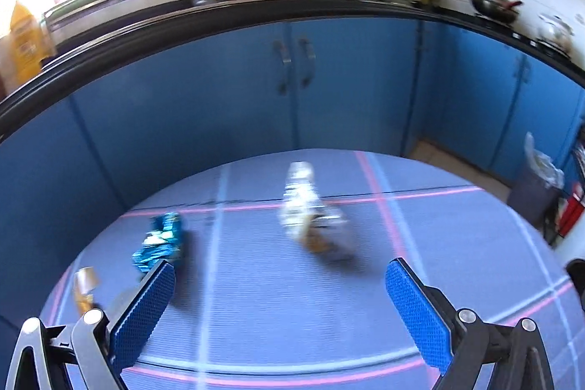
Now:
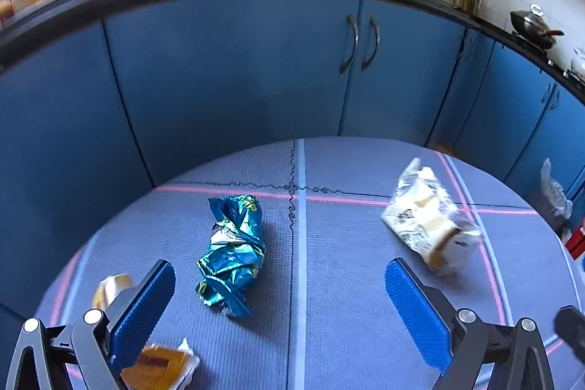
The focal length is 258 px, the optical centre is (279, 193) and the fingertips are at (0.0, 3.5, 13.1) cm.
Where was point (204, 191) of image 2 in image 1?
[150, 214]
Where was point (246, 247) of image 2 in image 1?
[166, 246]
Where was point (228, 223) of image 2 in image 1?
[156, 232]
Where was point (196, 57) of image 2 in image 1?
[149, 105]
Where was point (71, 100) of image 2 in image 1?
[57, 150]
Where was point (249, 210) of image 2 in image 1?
[172, 221]
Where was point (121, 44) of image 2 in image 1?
[91, 103]
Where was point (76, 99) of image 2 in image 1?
[61, 150]
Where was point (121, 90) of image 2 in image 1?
[94, 139]
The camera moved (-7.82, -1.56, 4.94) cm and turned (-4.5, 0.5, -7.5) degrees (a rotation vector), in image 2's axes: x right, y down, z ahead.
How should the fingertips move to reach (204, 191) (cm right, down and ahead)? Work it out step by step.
Same point in image 1: (150, 214)
Lens distortion: too large to triangulate
Estimated depth: about 20.0 cm
Right of the camera: about -6.0 cm
Down from the camera: about -0.1 cm
From the fingertips = (right, down, depth) - fingertips = (-6.0, -0.1, 20.0) - (0.0, 3.5, 13.1) = (-6.0, -3.6, 6.9) cm
Between the fingers? no
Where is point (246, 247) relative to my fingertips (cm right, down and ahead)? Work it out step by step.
Same point in image 1: (166, 246)
Lens distortion: too large to triangulate
Estimated depth: about 13.7 cm
Right of the camera = (x - centre x) * depth / focal length = (246 - 279) * 13.7 / 258 = -1.8 cm
Down from the camera = (y - centre y) * depth / focal length = (247 - 193) * 13.7 / 258 = 2.9 cm
From the fingertips = (right, down, depth) - fingertips = (-1.8, 2.9, 13.7) - (0.0, 3.5, 13.1) = (-1.8, -0.6, 0.6) cm
Between the fingers? maybe
